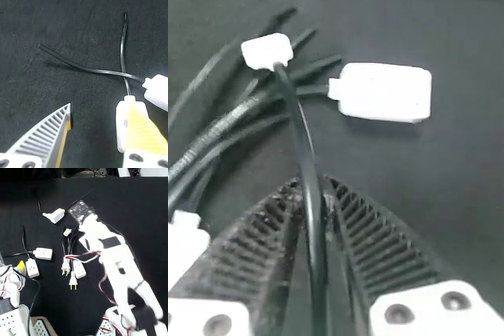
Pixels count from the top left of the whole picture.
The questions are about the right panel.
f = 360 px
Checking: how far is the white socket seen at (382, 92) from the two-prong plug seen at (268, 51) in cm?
6.5

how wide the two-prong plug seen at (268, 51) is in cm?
2.6

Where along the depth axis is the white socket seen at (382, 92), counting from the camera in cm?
20.5

